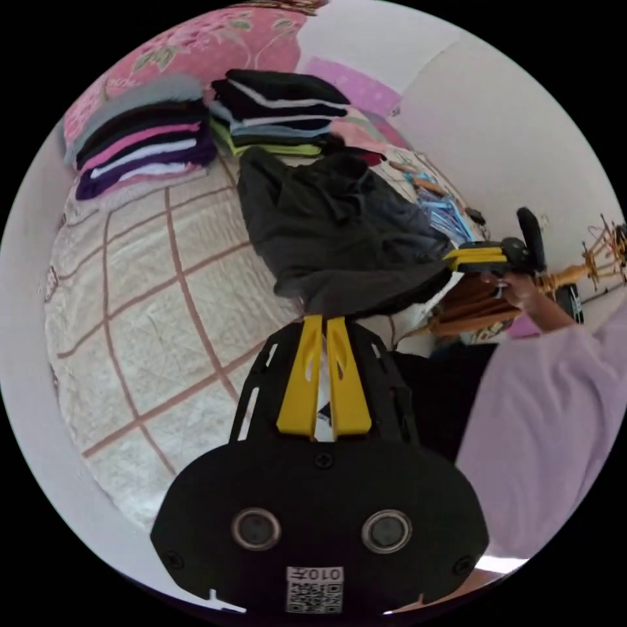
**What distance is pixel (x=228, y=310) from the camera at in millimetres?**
348 millimeters

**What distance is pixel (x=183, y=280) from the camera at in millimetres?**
326 millimeters

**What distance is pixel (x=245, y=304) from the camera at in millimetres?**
363 millimeters

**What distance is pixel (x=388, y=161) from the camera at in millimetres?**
829 millimeters

